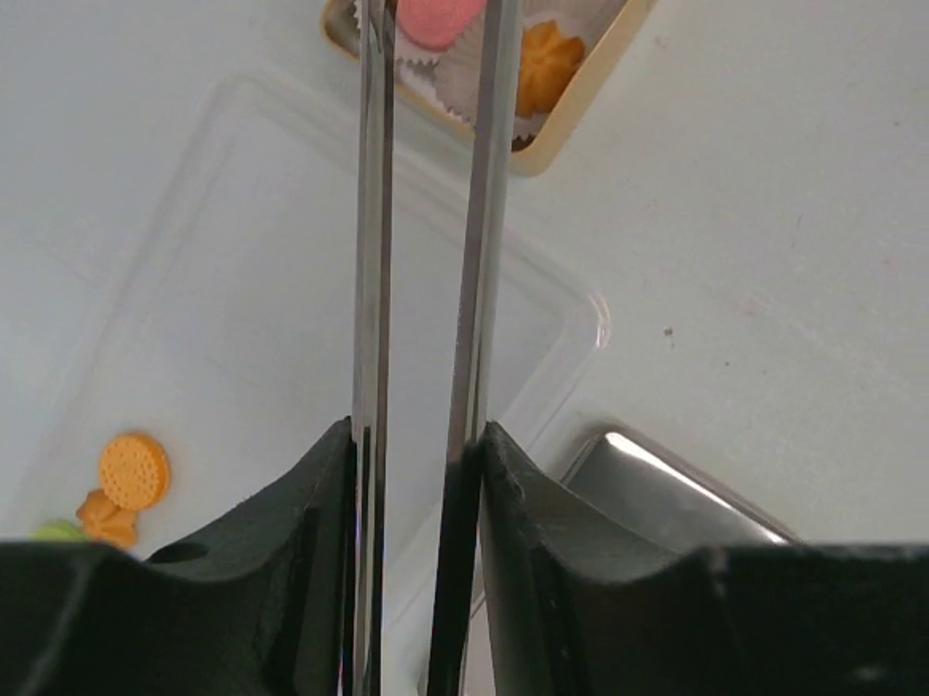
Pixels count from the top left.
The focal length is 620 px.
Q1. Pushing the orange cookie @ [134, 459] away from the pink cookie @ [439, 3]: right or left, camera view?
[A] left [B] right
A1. [A] left

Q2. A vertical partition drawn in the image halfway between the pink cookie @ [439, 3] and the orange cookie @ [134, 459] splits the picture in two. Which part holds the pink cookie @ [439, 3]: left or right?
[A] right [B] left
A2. [A] right

